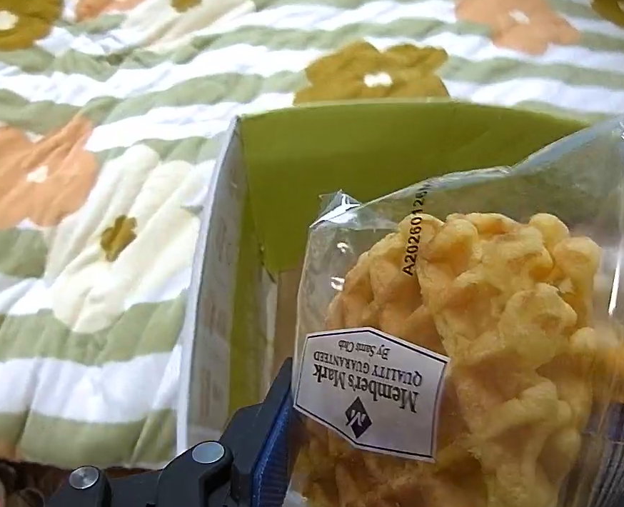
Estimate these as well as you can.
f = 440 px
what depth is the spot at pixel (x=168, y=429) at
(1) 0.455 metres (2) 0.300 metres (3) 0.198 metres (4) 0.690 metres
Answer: 1
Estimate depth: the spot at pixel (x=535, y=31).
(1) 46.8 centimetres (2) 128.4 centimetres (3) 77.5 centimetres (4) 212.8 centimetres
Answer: 3
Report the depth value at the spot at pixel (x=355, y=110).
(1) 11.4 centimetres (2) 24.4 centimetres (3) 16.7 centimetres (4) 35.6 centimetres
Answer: 2
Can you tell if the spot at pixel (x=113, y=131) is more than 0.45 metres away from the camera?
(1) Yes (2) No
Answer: 1
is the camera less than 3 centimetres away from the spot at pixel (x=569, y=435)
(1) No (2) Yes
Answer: 1
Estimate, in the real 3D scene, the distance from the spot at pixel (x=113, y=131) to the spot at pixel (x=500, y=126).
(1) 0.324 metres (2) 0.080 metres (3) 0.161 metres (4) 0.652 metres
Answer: 4
